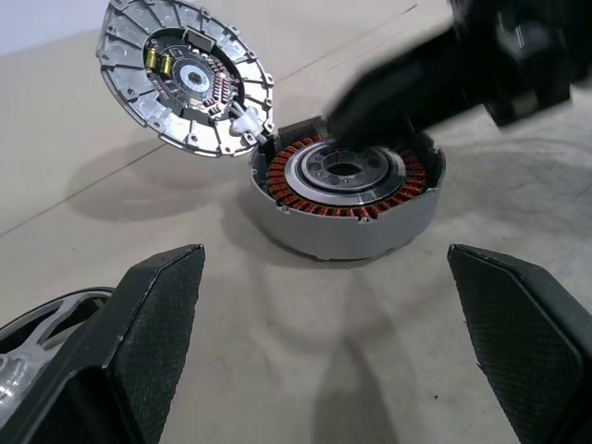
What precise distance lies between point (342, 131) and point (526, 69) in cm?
7.7

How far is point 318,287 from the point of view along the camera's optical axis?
0.155m

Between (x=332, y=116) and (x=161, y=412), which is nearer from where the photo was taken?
(x=161, y=412)

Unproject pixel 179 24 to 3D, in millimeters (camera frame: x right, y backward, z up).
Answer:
(-56, -172, 96)

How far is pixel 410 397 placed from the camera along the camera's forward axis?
117 mm

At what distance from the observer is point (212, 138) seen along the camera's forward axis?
0.544 feet

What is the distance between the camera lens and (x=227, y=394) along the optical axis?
0.124 m

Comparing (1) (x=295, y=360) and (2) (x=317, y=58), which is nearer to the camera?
(1) (x=295, y=360)

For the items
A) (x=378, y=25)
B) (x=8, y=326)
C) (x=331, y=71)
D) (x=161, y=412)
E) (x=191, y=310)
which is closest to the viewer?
(x=161, y=412)

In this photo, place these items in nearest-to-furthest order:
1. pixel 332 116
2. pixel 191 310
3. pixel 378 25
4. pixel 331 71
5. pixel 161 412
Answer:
1. pixel 161 412
2. pixel 191 310
3. pixel 332 116
4. pixel 331 71
5. pixel 378 25

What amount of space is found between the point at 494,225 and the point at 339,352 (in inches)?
3.98

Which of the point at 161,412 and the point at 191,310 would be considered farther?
the point at 191,310

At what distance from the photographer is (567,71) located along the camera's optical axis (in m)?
0.120

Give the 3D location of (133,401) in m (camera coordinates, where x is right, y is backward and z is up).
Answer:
(-0.028, -0.061, -0.031)

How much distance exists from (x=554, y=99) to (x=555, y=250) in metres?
0.069

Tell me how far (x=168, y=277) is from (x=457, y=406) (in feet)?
0.323

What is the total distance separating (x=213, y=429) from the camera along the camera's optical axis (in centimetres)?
11.7

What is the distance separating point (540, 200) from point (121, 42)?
212 mm

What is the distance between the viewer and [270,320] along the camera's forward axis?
0.143 meters

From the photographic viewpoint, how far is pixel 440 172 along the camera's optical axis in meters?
0.161

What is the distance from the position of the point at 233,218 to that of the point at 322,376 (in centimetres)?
9.7

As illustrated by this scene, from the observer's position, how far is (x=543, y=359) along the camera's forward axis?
0.063 metres

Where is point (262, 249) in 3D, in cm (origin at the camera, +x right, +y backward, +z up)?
(-1.7, -17.5, -1.2)
